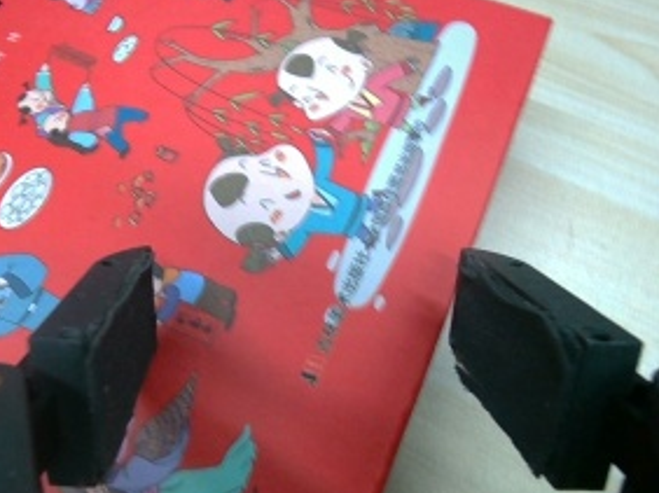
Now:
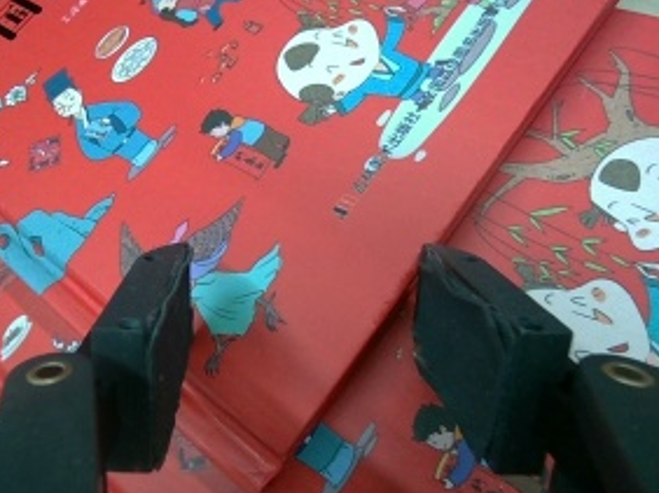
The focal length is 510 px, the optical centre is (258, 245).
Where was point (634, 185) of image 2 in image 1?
[310, 73]
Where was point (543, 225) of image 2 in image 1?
[241, 108]
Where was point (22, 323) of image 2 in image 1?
out of view
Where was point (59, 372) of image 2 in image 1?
on the gripper
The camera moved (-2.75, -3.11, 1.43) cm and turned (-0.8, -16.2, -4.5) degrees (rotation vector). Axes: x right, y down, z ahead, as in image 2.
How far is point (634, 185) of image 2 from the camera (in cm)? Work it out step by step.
In image 1: (310, 73)
Lens distortion: small
With the camera's turn undone = (310, 73) rotated by (0.8, 16.2, 4.5) degrees = (480, 62)
Parallax in x = 480 − 634 = -154 px
Pixels from centre = 480 − 258 = 222 px
Depth = (focal length × move right − pixels from centre × move ahead) / parallax = (510 × (-2.75) − 222 × 1.43) / (-154) = (-1402.5 − 317.46) / (-154) = -1719.96 / (-154) = 11.2 cm
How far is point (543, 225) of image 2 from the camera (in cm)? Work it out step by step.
In image 1: (241, 108)
Lens distortion: small
With the camera's turn undone = (241, 108) rotated by (0.8, 16.2, 4.5) degrees = (400, 100)
Parallax in x = 400 − 543 = -143 px
Pixels from centre = 400 − 258 = 142 px
Depth = (focal length × move right − pixels from centre × move ahead) / parallax = (510 × (-2.75) − 142 × 1.43) / (-143) = (-1402.5 − 203.06) / (-143) = -1605.56 / (-143) = 11.2 cm
